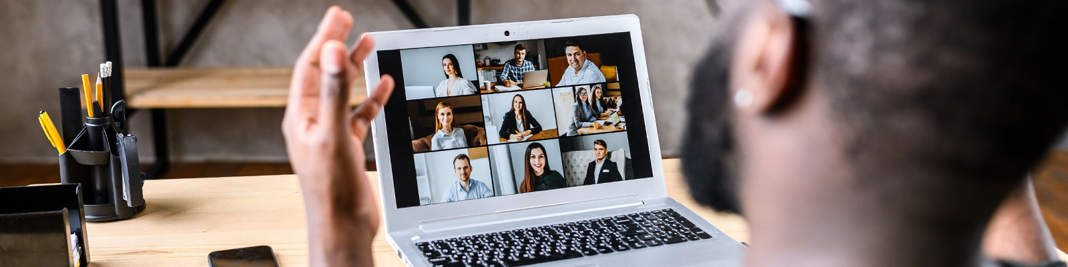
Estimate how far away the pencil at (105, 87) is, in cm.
92.5
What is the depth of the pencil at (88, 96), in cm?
89.7
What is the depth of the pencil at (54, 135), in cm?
90.9
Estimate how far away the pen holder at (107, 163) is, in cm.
90.3
